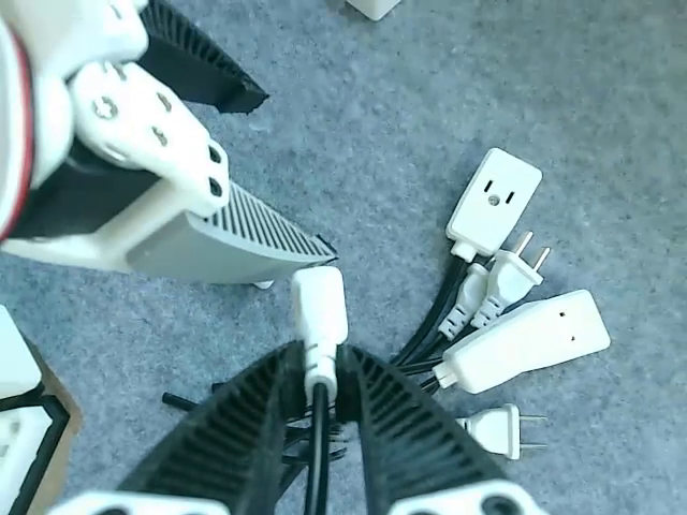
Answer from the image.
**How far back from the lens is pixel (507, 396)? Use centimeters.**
23.5 centimetres

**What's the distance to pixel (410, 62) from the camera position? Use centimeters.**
27.7 centimetres

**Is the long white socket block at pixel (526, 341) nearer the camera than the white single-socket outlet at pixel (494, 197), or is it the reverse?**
the long white socket block

